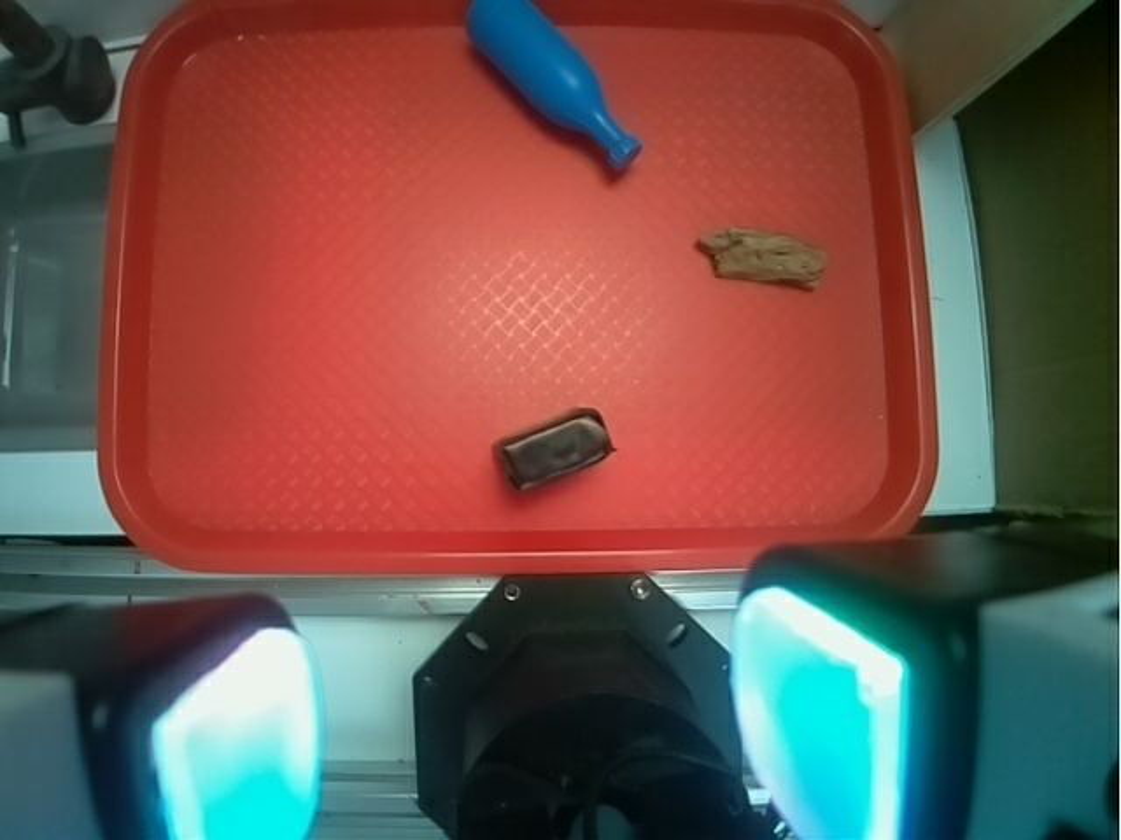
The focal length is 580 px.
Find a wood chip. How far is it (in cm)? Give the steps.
Position in the image: (764, 259)
Endpoints: (700, 248), (825, 265)
Span in the image = √((825 − 700)² + (265 − 248)²) = 126 px
Physical span ≈ 6.5 cm
Depth = focal length × physical span ÷ span in the image = 580 × 6.5 ÷ 126 = 29.9 cm
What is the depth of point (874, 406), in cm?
30.3
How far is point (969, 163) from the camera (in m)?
0.311
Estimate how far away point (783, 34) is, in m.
0.312
